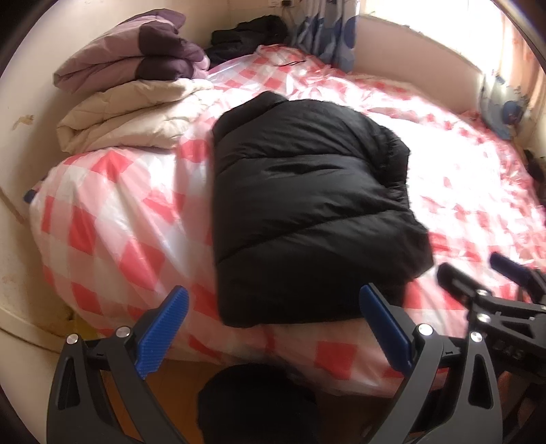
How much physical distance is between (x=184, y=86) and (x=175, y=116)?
47 millimetres

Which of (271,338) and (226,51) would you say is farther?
(226,51)

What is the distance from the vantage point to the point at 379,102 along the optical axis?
62.8 cm

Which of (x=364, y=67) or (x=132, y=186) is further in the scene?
(x=364, y=67)

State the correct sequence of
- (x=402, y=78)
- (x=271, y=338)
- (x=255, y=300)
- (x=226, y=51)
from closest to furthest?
1. (x=255, y=300)
2. (x=271, y=338)
3. (x=226, y=51)
4. (x=402, y=78)

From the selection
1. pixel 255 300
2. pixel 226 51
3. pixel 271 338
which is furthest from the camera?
pixel 226 51

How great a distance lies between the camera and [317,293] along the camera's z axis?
0.470 feet

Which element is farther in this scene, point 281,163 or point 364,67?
point 364,67

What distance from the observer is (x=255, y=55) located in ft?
2.013

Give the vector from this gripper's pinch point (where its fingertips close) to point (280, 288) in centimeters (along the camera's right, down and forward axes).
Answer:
(0.4, 0.8, 1.5)

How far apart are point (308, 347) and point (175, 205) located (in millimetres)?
205

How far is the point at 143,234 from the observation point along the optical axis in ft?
0.590

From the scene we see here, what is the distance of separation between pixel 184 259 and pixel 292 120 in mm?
185

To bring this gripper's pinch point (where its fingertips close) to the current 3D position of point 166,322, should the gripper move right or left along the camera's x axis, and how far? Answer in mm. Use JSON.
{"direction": "left", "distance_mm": 49}

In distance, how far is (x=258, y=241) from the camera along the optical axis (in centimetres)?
15.3

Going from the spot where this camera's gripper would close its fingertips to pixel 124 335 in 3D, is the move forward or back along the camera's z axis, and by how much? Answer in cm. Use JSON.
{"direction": "back", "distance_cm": 7.3}

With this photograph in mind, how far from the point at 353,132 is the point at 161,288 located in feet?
0.847

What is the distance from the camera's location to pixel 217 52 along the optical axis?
523 mm

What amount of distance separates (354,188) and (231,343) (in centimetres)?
19.1

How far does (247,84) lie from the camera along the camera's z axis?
1.915ft

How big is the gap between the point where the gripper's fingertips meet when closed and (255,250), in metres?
0.031

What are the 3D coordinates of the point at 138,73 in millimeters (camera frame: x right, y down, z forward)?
(-187, -211, 178)

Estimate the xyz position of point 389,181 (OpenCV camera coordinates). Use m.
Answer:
(0.126, -0.051, 0.202)

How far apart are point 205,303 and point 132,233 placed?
0.337 ft

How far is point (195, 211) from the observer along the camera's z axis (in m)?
0.218

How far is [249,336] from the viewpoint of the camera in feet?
0.616

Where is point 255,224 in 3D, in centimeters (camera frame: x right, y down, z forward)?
(-1.5, -0.3, 15.7)
